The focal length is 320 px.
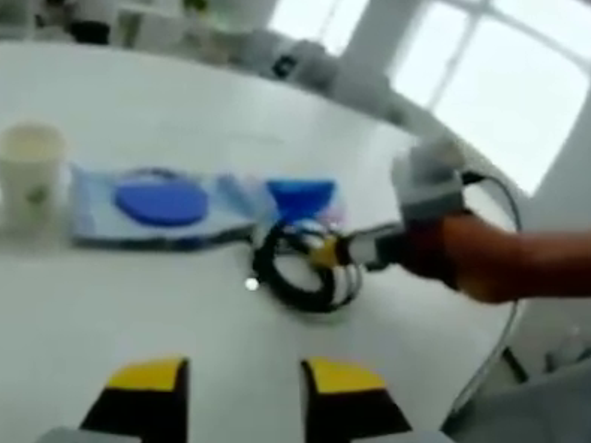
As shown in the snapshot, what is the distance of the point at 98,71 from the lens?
58.1 cm

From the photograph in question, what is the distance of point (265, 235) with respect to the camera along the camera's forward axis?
0.380 meters

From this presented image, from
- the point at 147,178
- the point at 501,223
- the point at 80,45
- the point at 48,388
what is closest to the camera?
the point at 48,388

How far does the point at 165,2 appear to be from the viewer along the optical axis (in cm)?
403.8

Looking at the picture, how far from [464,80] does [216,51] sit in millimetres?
2377

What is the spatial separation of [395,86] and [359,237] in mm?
2897

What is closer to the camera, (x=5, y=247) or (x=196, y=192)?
(x=5, y=247)

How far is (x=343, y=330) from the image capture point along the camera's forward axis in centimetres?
31.5

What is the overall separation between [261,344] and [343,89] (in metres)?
1.554

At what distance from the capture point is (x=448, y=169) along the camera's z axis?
25.6cm

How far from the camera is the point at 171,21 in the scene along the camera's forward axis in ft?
7.982

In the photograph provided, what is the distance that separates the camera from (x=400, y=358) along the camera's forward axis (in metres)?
0.318

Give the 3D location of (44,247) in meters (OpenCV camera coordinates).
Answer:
(-0.214, 0.022, 0.211)

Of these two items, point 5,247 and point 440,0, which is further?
point 440,0

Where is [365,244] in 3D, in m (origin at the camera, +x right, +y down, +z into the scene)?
(0.069, 0.022, 0.304)

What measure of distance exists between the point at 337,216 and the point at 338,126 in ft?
2.163

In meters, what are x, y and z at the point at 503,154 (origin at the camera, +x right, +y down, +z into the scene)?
(1.674, -0.522, 2.095)

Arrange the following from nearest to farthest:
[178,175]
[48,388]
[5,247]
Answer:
[48,388], [5,247], [178,175]

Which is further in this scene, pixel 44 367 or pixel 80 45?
pixel 80 45

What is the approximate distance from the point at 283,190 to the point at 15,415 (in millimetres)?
373

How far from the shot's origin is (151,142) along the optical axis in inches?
16.85

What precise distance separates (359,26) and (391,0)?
18.82 inches

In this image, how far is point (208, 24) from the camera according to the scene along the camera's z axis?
2.714 meters
